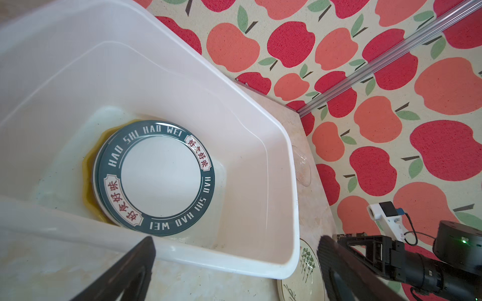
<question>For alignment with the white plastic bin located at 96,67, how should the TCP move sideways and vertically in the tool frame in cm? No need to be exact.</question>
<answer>left: 18 and up: 8</answer>
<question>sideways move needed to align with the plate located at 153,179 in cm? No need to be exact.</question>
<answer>left: 14</answer>
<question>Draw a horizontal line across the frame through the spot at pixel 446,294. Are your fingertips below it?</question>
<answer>No</answer>
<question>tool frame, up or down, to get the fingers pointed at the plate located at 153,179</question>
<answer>down</answer>
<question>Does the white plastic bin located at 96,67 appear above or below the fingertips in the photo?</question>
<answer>Above</answer>
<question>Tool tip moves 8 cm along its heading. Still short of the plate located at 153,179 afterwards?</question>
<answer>Yes</answer>
